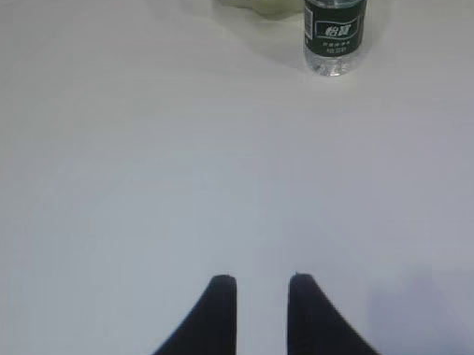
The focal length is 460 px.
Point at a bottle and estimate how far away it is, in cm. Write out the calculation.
Location: (334, 1)
Opposite edges: (305, 27), (363, 27)
Apparent span = 363 - 305 = 58 px
Real span ≈ 5.4 cm
Distance from the camera = focal length · real span / apparent span = 460 · 5.4 / 58 = 42.8 cm
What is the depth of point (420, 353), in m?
0.31
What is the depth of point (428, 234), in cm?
36.3
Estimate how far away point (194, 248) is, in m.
0.37
